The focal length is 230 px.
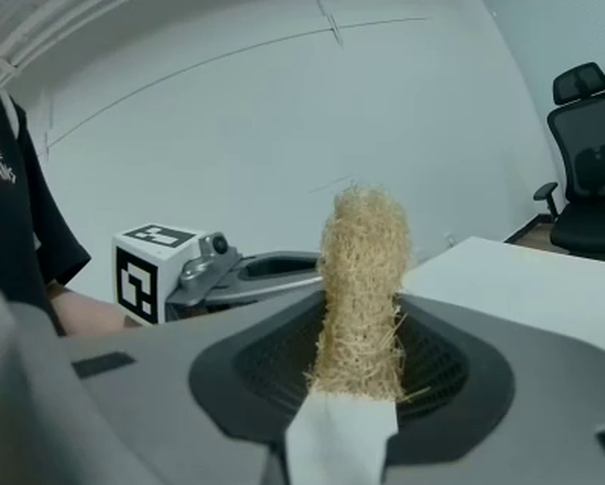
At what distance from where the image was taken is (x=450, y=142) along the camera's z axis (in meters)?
1.343

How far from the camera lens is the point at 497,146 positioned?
1.328 m

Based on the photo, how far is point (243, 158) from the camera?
1.408 metres

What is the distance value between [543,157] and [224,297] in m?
2.372

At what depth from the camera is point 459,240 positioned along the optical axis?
147.9 centimetres

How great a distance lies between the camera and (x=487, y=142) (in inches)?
52.26

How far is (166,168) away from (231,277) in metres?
1.567

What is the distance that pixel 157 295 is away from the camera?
0.169 meters

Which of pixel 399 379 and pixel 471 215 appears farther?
pixel 471 215

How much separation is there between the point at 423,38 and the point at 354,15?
1.972 ft

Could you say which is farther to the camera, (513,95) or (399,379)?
(513,95)

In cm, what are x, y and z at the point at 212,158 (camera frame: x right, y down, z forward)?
(-59.7, -50.5, 141.3)

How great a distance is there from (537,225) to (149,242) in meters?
2.554

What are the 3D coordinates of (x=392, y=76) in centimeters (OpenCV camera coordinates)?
(60.8, -117.6, 127.0)

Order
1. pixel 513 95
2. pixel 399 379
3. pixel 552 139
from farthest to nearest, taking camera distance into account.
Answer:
1. pixel 513 95
2. pixel 552 139
3. pixel 399 379

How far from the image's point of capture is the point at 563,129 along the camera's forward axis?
662 mm

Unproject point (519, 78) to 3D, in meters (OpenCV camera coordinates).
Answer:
(1.722, -1.266, 1.004)

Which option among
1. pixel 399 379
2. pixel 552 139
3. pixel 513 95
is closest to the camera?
pixel 399 379

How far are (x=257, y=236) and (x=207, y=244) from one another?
128.6cm

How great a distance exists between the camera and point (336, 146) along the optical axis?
137.9 centimetres

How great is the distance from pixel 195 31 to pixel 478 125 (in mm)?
2355

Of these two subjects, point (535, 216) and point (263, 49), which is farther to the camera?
point (535, 216)

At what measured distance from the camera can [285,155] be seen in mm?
1398
